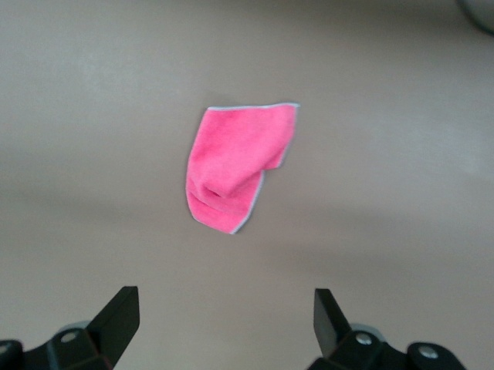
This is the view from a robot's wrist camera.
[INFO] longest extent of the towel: 22.2cm
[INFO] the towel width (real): 12.8cm
